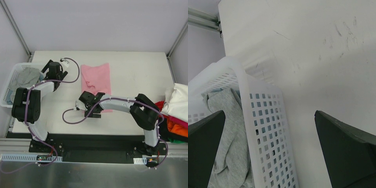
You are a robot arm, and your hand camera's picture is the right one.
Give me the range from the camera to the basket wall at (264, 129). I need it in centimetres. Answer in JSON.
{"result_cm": 18.7}

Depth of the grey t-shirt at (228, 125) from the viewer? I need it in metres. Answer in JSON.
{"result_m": 0.229}

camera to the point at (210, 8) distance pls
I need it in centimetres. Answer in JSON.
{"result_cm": 40.3}

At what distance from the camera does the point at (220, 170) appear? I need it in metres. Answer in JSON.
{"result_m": 0.253}

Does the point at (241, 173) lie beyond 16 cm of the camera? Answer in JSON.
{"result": true}

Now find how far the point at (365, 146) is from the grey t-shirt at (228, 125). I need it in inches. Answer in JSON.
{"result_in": 7.8}

